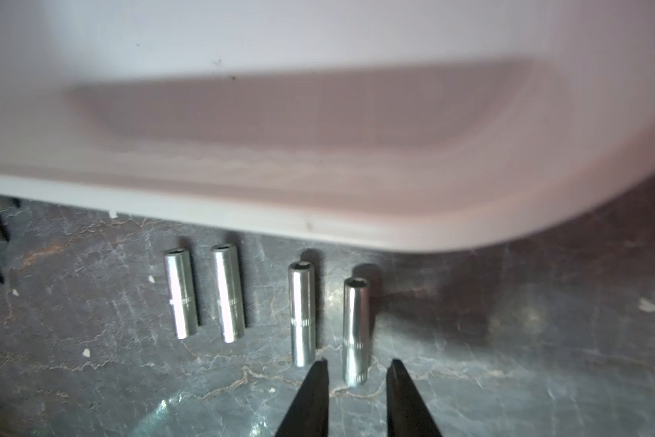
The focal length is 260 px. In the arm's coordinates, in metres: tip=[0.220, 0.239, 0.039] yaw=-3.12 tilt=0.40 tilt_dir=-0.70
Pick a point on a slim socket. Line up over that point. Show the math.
Slim socket: at (356, 322)
Going straight down, the gripper lands at: (374, 332)
Error right in the image ≈ -0.007 m
Error up in the image ≈ 0.006 m
Image right, in the arm's axes = (cos(yaw), sin(yaw)) = (cos(-3.12), sin(-3.12)) = (-1.000, -0.022)
Image up, in the arm's axes = (-sin(yaw), cos(yaw)) = (0.022, -1.000)
Move = error right * image right + error up * image up = -0.007 * (-1.000, -0.022) + 0.006 * (0.022, -1.000) = (0.007, -0.006) m
New position = tip + move = (0.220, 0.239) + (0.007, -0.006) = (0.227, 0.233) m
Distance to move = sqrt(0.007^2 + (-0.006)^2) = 0.009 m
Lined up before moving (within 0.02 m)? 0.009 < 0.02, so yes
